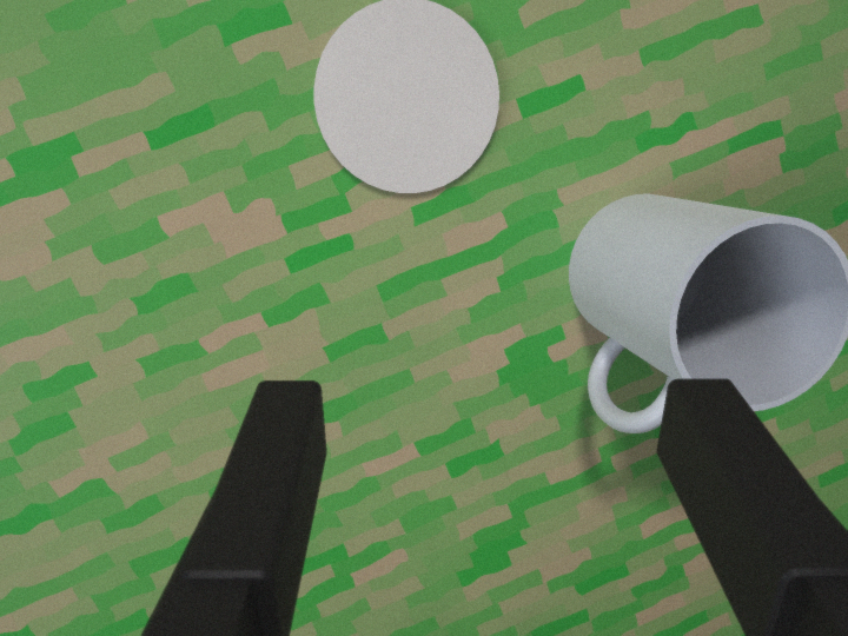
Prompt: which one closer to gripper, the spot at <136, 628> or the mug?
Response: the mug

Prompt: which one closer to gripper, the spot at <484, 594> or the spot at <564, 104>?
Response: the spot at <564, 104>

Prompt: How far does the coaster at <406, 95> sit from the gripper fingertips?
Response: approx. 27.9 centimeters

